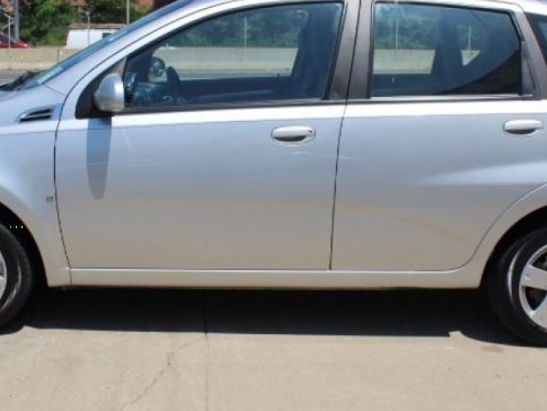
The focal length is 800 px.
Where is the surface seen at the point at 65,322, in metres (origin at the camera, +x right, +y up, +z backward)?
(-1.19, -0.67, -4.55)

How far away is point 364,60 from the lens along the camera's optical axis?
4.13 meters

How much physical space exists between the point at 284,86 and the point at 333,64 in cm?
29

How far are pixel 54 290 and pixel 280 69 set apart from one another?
2.08 meters

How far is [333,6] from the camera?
4191 mm

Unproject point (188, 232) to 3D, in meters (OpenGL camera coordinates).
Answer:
(-0.44, -0.14, -4.12)

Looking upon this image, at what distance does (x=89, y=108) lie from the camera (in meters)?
4.02

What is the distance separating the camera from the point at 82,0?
69763 millimetres

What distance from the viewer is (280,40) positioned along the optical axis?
432cm

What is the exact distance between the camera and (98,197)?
13.3 feet

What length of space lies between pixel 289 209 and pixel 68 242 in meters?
1.16

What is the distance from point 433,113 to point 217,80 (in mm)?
1218

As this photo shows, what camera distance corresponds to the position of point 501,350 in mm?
4380

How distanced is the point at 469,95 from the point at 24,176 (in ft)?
7.66

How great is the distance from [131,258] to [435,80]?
1.86 meters

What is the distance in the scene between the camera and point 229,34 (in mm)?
4207

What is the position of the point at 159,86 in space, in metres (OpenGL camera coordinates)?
(-0.61, 0.63, -4.20)

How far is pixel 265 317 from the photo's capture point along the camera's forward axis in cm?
475
